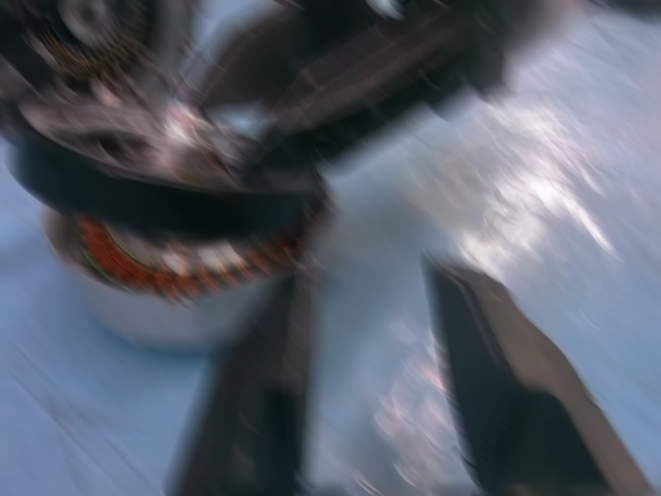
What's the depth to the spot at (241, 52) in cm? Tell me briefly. 12.3 centimetres, roughly.
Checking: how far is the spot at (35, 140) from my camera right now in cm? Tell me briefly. I'd estimate 8.0 centimetres.
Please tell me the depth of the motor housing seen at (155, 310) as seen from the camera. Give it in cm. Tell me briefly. Estimated at 10.9 centimetres.
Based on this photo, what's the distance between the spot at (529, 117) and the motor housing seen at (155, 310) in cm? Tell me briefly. Roughly 28.4 centimetres.
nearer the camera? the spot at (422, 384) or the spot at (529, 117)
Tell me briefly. That's the spot at (422, 384).
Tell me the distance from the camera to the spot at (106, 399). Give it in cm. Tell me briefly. About 11.7 centimetres from the camera.
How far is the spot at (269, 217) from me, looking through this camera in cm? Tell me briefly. The spot at (269, 217) sits about 9.6 centimetres away.
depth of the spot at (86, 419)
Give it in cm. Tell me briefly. Looks like 11.2 centimetres.
